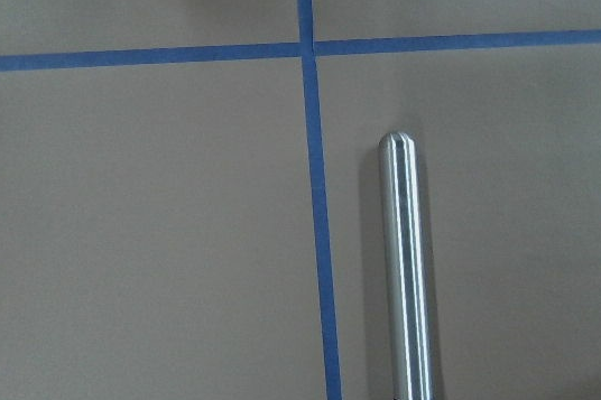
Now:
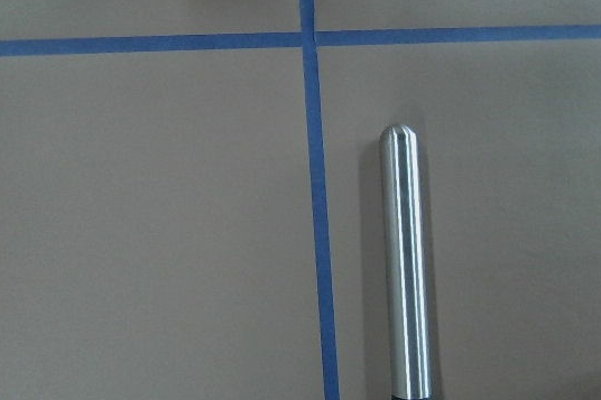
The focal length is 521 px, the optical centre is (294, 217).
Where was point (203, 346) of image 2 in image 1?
[207, 352]
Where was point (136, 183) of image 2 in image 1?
[140, 192]
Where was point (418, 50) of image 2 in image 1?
[416, 58]
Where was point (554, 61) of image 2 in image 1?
[551, 66]
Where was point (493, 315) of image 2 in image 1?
[494, 319]
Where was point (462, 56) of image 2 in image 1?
[459, 63]
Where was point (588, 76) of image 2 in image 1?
[585, 81]
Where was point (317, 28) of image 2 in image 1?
[316, 38]
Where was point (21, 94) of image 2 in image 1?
[28, 107]
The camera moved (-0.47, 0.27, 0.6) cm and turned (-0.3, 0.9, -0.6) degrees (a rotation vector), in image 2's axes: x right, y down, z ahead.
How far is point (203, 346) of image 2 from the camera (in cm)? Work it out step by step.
Same point in image 1: (207, 352)
Lens distortion: small
Without the rotation = (207, 352) rotated by (0.3, -0.9, 0.6) degrees = (197, 349)
Shift in x = 197 - 203 = -6 px, too small to triangulate
Depth by eye: about 33.6 cm
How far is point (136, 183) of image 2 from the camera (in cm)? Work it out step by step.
Same point in image 1: (140, 192)
Lens distortion: small
Without the rotation = (140, 192) rotated by (0.3, -0.9, 0.6) degrees = (131, 187)
Shift in x = 131 - 136 = -5 px, too small to triangulate
Depth by eye: about 33.1 cm
